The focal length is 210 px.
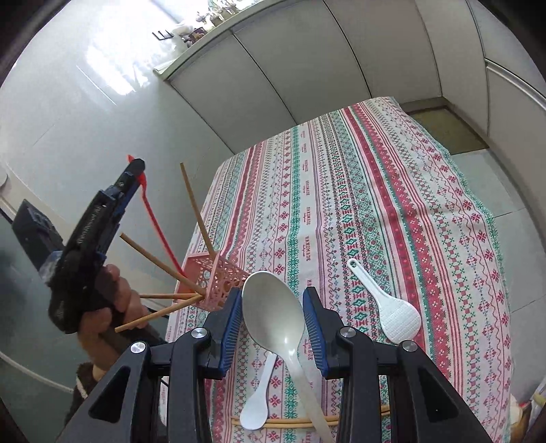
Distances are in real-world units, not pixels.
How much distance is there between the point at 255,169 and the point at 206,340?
0.517m

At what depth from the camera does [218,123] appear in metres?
0.959

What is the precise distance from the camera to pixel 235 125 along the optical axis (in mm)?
971

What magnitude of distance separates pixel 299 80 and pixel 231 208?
0.707 metres

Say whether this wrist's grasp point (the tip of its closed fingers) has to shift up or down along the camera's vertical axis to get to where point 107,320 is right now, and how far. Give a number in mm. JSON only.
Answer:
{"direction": "down", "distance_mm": 37}

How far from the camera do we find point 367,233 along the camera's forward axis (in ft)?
0.921

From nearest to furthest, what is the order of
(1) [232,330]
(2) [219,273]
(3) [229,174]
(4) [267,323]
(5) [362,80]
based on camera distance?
(1) [232,330], (4) [267,323], (2) [219,273], (3) [229,174], (5) [362,80]

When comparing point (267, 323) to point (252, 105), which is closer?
point (267, 323)

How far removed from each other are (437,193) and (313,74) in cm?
80.1

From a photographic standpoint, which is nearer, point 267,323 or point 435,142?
point 267,323

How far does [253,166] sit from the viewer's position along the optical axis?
555 millimetres

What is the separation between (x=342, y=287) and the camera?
0.862 feet

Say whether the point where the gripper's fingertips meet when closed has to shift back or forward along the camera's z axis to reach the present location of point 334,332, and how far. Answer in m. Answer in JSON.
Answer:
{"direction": "back", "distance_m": 0.051}

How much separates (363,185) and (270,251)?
198 millimetres

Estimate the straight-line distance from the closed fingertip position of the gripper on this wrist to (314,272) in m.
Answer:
0.177

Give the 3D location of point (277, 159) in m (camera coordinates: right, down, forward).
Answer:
(0.010, -0.206, 0.511)

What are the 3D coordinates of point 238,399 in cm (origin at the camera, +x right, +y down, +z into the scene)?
(-5.4, 24.0, 24.4)

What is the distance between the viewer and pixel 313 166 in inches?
16.74

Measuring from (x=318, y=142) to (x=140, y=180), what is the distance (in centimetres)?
41.0

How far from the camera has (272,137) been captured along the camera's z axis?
1.951 ft

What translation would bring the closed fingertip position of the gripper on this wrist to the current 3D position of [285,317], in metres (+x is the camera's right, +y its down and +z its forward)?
(0.006, 0.011, -0.007)

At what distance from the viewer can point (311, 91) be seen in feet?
2.545

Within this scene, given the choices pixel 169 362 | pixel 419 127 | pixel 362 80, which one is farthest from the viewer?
pixel 362 80

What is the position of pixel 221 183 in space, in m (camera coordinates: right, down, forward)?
(-0.158, -0.168, 0.601)

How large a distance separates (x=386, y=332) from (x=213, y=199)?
0.538m

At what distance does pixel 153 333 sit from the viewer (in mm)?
170

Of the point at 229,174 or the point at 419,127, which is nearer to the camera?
the point at 419,127
